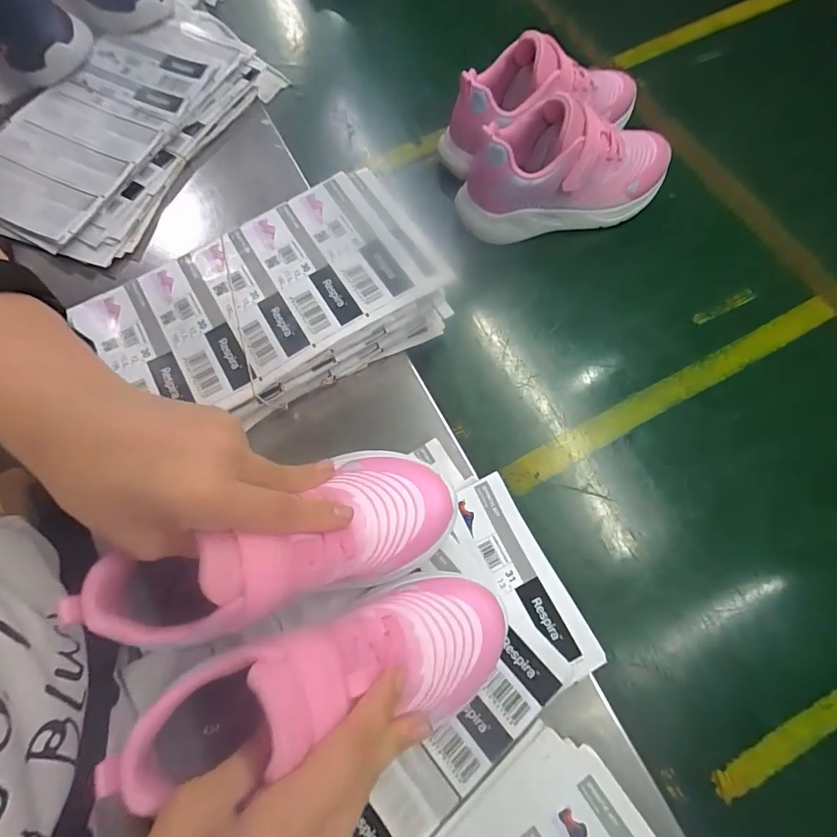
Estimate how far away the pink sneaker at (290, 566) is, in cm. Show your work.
Opposite edges: (64, 624), (434, 470)
Actual size parallel to the image plane: about 23.3 cm
Apparent size = sqrt((434 - 64)^2 + (624 - 470)^2) = 401 px
Focal length: about 440 px
Depth = focal length * actual size / apparent size = 440 * 23.3 / 401 = 25.6 cm
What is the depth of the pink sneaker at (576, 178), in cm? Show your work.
Opposite edges: (457, 191), (672, 155)
Actual size parallel to the image plane: about 19.9 cm
Apparent size = sqrt((672 - 457)^2 + (191 - 155)^2) = 218 px
Depth = focal length * actual size / apparent size = 440 * 19.9 / 218 = 40.2 cm
